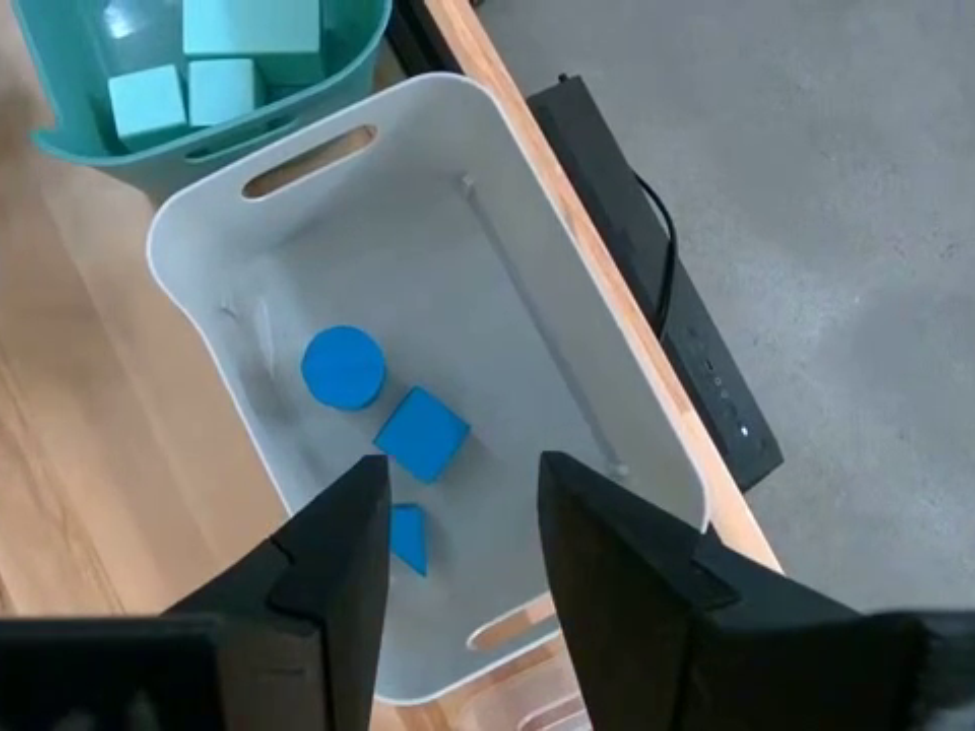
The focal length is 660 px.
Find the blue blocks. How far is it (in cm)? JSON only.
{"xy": [401, 419], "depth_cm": 27.6}
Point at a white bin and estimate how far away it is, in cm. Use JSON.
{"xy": [204, 224], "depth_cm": 25.7}
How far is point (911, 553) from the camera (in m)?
1.13
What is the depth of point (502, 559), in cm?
30.4
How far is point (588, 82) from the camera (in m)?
1.21
